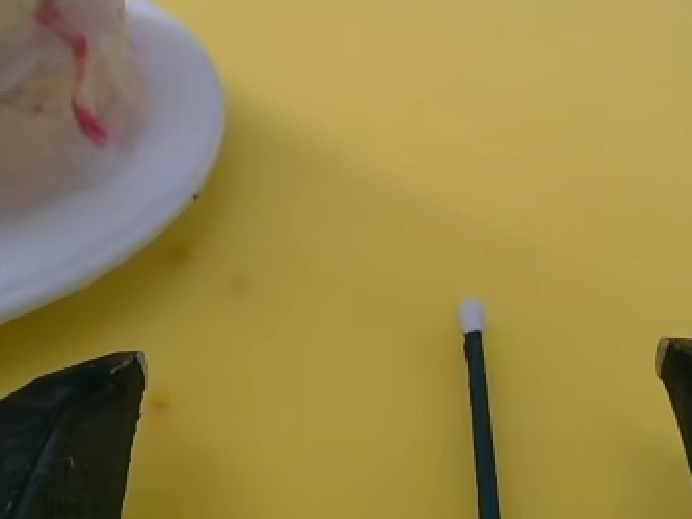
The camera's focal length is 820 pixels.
[INFO] the spot at (144, 98) z-depth: 15.0 cm
[INFO] the spot at (223, 324) z-depth: 13.3 cm
[INFO] the spot at (25, 310) z-depth: 11.7 cm
[INFO] the spot at (1, 235) z-depth: 12.2 cm
[INFO] the spot at (271, 306) z-depth: 13.7 cm
[INFO] the spot at (416, 368) z-depth: 12.8 cm
[INFO] the spot at (458, 339) depth value: 13.4 cm
[INFO] the spot at (416, 368) ↔ the spot at (25, 310) distance: 5.9 cm
